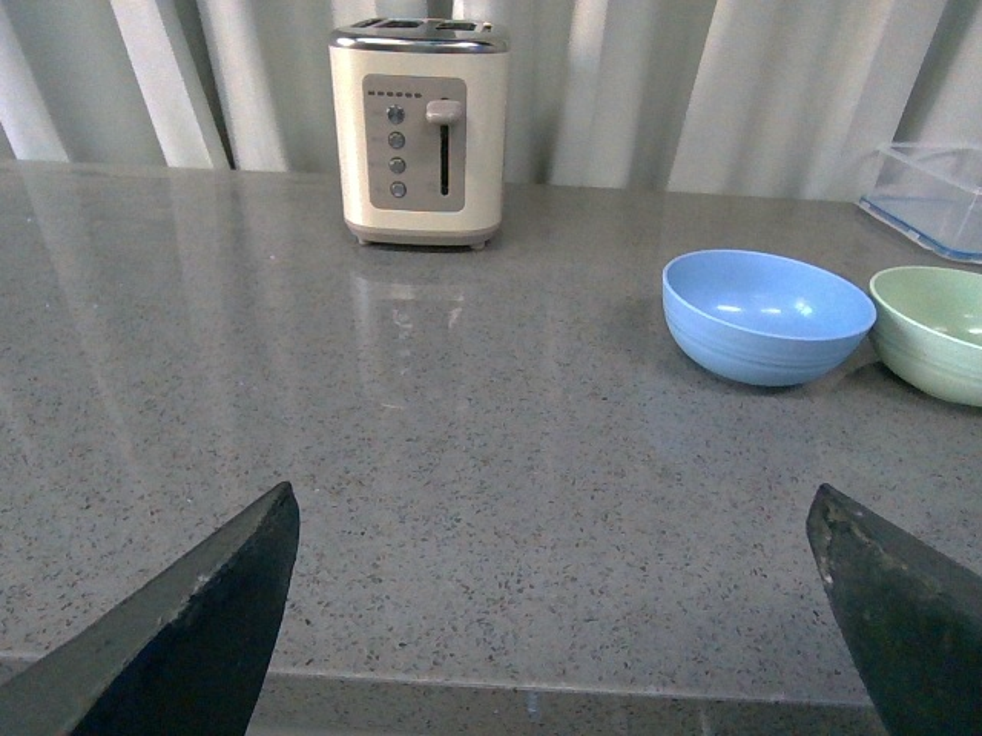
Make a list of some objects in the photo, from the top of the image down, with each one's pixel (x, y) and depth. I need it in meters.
cream toaster: [421, 105], 0.498 m
clear plastic container: [932, 195], 0.660 m
blue bowl: [754, 318], 0.455 m
light green bowl: [927, 328], 0.366 m

